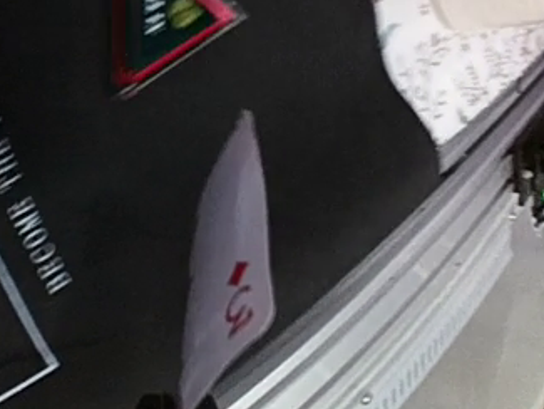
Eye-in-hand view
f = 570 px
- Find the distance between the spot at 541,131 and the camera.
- around 58.0 cm
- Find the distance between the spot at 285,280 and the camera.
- around 26.3 cm
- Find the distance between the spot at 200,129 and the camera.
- around 23.2 cm
